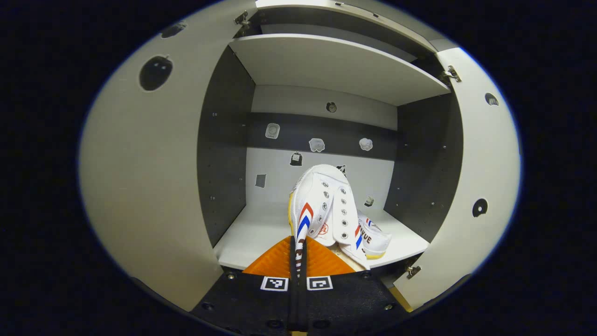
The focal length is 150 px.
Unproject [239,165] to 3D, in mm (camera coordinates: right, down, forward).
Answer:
(-147, -13, 356)

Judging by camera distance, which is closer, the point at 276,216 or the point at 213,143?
the point at 213,143

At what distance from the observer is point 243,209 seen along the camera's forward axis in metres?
0.409

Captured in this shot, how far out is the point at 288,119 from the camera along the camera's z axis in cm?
38.0

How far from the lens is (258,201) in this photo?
17.43 inches

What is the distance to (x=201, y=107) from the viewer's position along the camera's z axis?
131 mm

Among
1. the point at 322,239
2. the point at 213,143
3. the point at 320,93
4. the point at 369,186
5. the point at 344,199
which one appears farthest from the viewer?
the point at 369,186

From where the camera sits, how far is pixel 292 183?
1.415ft

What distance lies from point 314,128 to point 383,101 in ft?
0.853

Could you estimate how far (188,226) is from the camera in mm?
124

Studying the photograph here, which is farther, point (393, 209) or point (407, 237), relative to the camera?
point (393, 209)

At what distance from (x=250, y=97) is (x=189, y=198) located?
331 mm

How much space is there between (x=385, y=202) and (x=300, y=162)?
34.9cm

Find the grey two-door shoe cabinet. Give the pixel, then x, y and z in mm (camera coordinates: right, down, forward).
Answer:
[326, 70], at (65, -256, 261)

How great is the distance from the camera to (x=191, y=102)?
4.30 inches

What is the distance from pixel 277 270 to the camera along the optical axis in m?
0.078

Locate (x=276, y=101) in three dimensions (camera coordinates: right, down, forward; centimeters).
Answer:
(-5.9, -21.3, 36.7)

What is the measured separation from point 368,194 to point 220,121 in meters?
0.476
